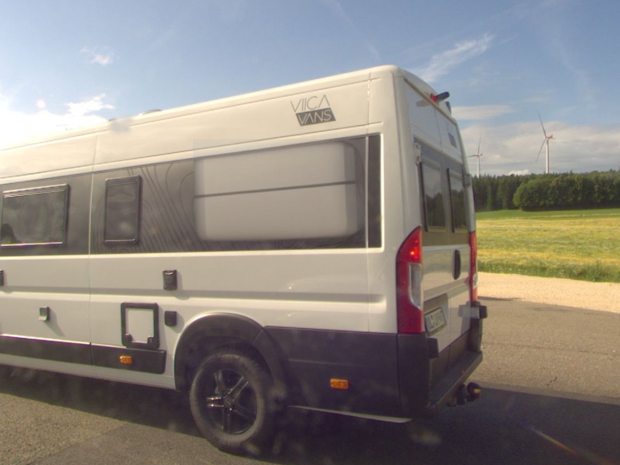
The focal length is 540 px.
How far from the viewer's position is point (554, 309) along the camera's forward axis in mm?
12346

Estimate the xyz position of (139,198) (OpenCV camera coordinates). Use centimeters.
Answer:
(-130, -25, 401)

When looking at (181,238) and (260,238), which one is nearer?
(260,238)

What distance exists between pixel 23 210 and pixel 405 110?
161 inches

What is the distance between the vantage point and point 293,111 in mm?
3613

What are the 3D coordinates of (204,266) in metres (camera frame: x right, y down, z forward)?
(-0.76, 0.23, 3.81)

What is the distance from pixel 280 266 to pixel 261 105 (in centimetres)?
110

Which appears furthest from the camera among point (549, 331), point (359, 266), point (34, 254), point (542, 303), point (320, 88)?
point (542, 303)

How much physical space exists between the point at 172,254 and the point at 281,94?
1367mm

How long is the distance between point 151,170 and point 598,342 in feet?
23.6

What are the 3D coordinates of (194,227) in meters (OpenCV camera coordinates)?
(-0.84, -0.04, 3.82)

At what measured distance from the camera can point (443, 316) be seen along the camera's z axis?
3740mm

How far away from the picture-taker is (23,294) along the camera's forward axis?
4678 millimetres

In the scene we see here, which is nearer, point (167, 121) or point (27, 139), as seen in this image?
point (167, 121)

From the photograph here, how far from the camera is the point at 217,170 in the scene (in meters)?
3.86

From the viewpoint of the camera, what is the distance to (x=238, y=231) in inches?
146

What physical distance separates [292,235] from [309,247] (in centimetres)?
13

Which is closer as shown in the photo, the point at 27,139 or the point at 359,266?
the point at 359,266

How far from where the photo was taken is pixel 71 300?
14.4 feet

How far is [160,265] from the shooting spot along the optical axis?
399 centimetres

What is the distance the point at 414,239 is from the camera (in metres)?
3.15

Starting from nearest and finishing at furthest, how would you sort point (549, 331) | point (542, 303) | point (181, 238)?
point (181, 238) < point (549, 331) < point (542, 303)

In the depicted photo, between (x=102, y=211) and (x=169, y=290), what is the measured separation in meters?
0.96
